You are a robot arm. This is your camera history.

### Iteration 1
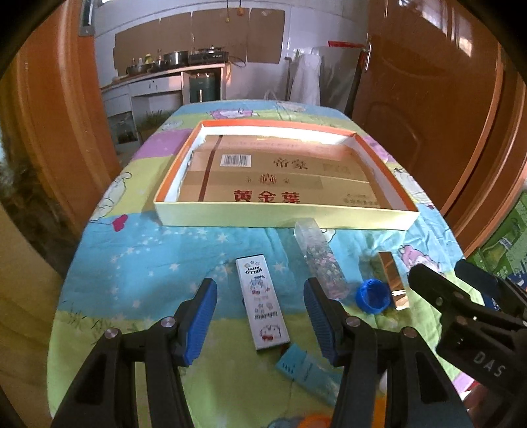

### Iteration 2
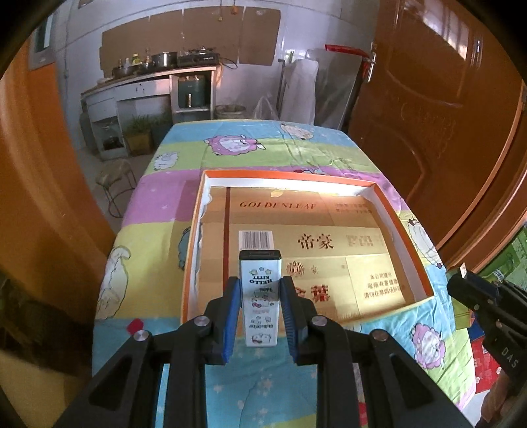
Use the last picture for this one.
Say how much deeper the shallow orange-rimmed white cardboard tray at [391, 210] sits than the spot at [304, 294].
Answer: about 7.2 cm
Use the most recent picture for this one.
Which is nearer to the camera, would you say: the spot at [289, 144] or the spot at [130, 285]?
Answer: the spot at [130, 285]
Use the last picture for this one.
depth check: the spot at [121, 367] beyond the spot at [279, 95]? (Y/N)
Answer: N
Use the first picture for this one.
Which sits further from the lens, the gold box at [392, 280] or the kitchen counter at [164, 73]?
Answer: the kitchen counter
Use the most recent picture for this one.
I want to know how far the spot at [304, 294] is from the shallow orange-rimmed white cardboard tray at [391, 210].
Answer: about 20.9 cm
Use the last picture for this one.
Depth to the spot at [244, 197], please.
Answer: about 29.7 cm
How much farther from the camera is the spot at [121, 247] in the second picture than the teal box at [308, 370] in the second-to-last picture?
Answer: 10.6 cm
